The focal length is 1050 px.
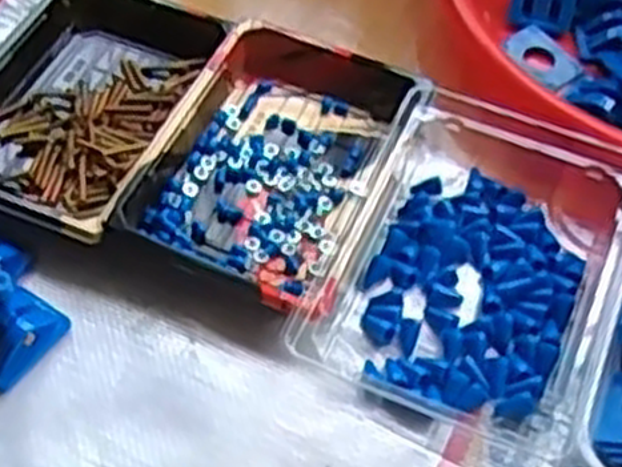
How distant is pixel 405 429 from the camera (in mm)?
447

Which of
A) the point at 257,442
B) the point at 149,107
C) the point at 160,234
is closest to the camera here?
the point at 257,442

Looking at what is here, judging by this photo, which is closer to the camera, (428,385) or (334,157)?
(428,385)

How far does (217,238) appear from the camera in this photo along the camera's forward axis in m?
0.495

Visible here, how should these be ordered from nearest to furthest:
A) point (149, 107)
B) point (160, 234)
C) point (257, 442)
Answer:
point (257, 442), point (160, 234), point (149, 107)

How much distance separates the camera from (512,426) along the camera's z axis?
17.61 inches

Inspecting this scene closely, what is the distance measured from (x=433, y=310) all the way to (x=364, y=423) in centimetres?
6.6

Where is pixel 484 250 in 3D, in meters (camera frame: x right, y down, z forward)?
(0.081, 0.008, 0.500)

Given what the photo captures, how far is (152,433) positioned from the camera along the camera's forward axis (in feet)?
1.419

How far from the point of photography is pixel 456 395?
45.2 cm

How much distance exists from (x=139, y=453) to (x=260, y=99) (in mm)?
211

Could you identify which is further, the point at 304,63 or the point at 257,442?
the point at 304,63

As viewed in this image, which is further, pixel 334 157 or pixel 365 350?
pixel 334 157

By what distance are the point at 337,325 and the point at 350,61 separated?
0.160 meters

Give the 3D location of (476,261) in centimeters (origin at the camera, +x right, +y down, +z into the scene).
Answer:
(7.6, 1.3, 49.6)

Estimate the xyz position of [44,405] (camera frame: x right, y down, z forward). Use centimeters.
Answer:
(-11.2, 7.3, 43.7)

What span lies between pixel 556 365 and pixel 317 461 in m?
0.112

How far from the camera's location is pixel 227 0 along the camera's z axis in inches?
24.90

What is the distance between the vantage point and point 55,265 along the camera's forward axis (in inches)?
18.73

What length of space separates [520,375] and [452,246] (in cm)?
7.2

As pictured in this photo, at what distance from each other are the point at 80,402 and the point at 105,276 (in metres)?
0.064

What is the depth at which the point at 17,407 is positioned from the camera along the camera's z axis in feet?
1.432

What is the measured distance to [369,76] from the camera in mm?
559
